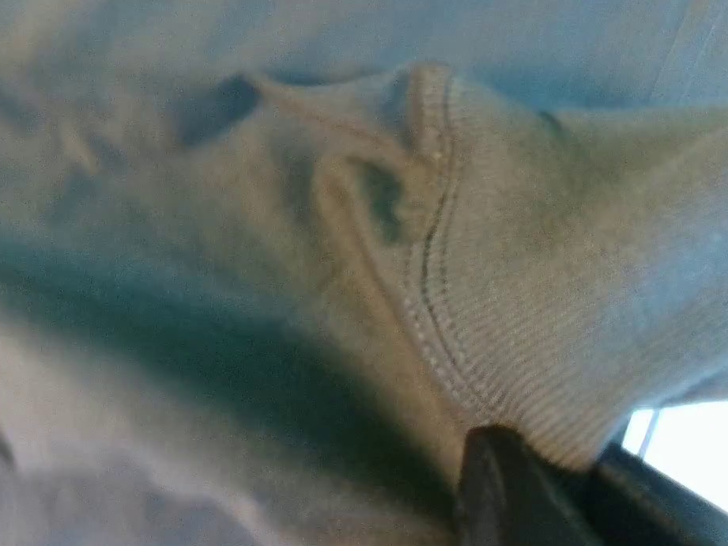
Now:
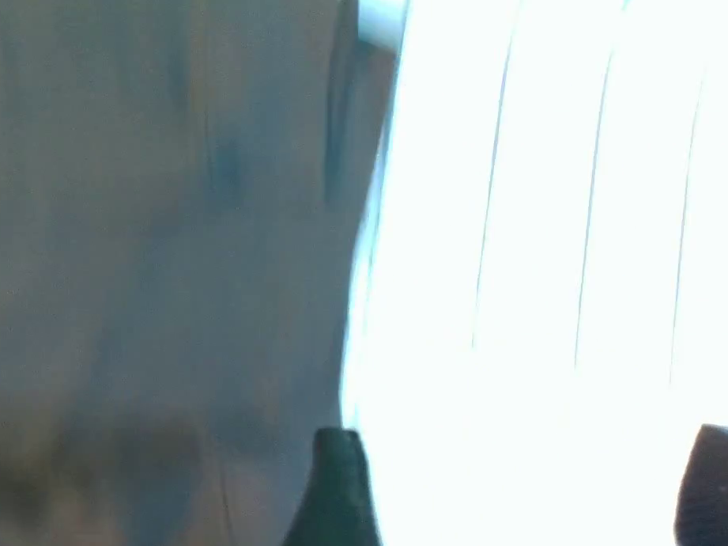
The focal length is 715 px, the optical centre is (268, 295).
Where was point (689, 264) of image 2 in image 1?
out of view
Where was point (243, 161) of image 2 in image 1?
out of view
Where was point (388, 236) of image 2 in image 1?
out of view
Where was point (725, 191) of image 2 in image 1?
out of view
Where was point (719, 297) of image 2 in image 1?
out of view
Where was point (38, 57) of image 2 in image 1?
out of view
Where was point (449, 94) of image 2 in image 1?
out of view
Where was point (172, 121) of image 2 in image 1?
out of view
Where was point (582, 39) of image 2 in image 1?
out of view
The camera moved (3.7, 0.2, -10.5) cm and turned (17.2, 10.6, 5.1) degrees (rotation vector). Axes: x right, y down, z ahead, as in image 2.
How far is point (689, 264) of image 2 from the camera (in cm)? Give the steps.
Match in image 1: out of view, so can't triangulate
Depth by eye ~ 30.9 cm
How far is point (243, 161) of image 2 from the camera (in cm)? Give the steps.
Match in image 1: out of view, so can't triangulate
Depth by eye ~ 27.6 cm
